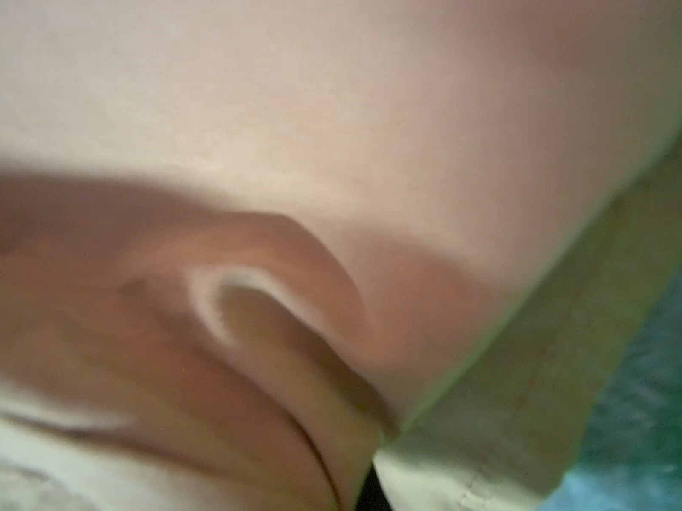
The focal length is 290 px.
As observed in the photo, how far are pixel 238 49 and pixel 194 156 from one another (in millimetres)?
28

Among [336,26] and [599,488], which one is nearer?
[336,26]

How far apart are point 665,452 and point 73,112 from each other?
189mm

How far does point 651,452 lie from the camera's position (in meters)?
0.086

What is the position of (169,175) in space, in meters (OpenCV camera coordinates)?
(-0.046, -0.020, 0.076)

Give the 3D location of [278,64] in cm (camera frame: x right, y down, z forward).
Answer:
(-1.6, -4.5, 7.1)

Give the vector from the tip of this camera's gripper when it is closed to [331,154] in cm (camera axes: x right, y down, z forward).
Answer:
(0.2, -7.3, -2.1)

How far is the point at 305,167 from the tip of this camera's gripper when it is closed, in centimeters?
7.3

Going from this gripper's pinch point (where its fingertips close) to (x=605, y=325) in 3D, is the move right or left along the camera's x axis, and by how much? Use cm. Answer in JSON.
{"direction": "right", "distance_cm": 7.9}

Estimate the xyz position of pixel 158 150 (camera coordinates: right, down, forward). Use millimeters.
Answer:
(-49, -27, 75)

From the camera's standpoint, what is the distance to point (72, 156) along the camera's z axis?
0.079m

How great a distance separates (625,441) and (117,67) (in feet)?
0.568

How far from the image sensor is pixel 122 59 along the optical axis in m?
0.073

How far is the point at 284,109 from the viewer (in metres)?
0.072

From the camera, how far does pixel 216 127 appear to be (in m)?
0.074

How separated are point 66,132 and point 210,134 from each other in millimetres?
43

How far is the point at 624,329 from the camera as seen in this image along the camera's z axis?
84 millimetres

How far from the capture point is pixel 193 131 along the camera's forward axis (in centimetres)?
7.4

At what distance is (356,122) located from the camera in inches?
2.86

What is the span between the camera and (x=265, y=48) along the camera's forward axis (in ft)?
0.230
